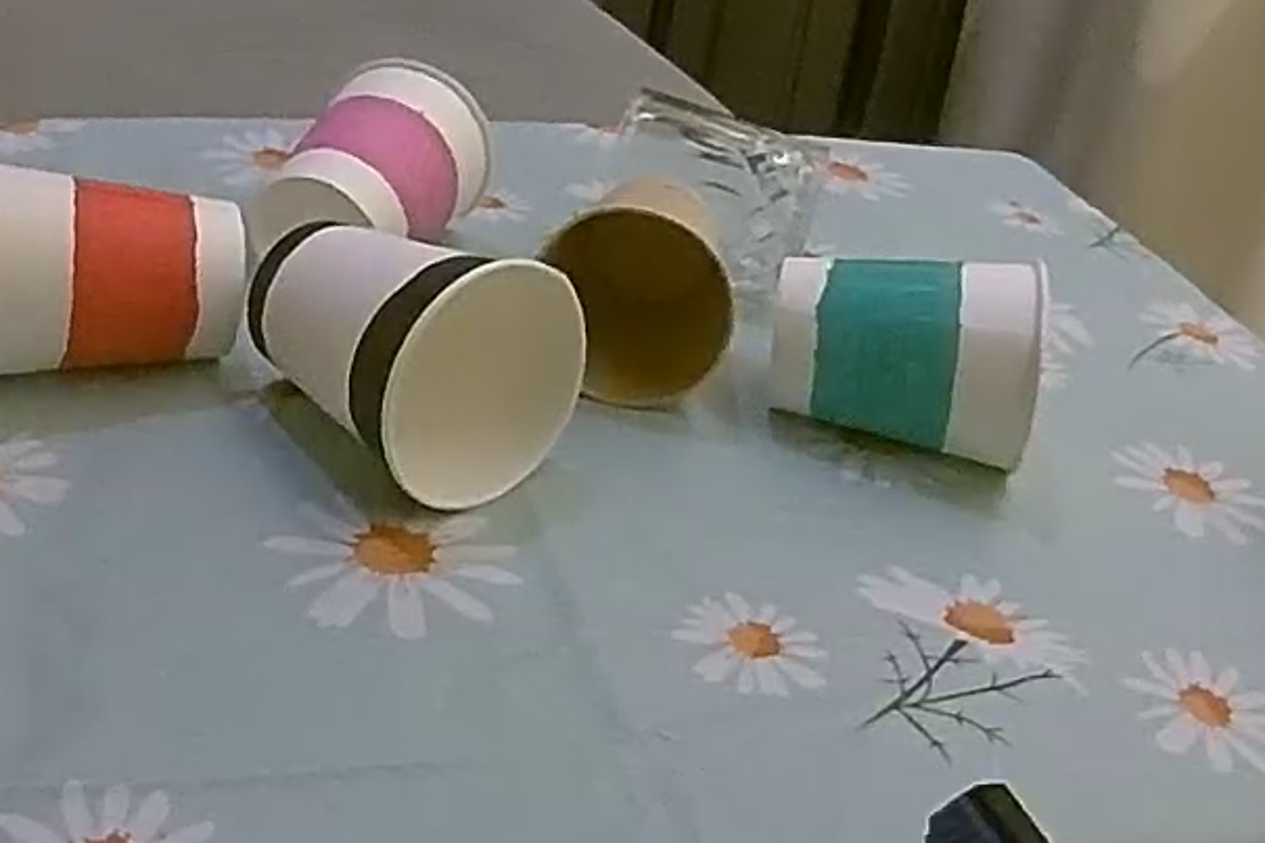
Operator: Which side edge of the image is the teal-banded cup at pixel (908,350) close to, left or right?
[A] left
[B] right
Robot: [B]
Operator: To get the teal-banded cup out of the picture by the shortest sideways route, do I slide it left or right?
[A] left
[B] right
Robot: [B]
